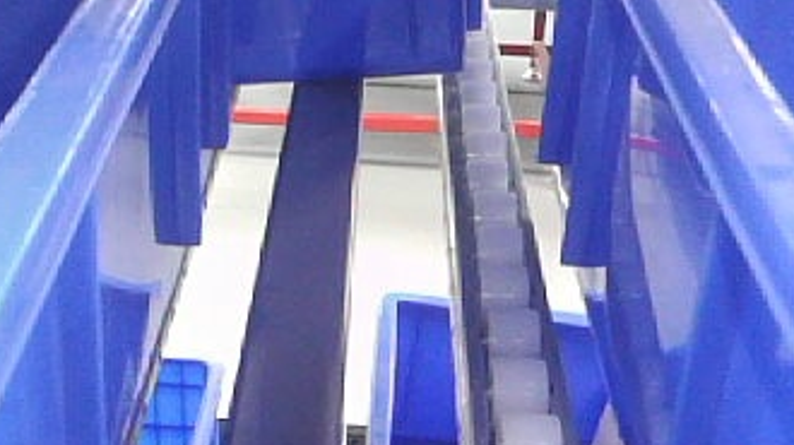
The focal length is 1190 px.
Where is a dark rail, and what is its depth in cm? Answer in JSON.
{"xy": [294, 309], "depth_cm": 47.8}
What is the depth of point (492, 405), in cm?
47.3
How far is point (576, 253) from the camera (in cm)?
49.6
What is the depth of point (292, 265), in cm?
50.8
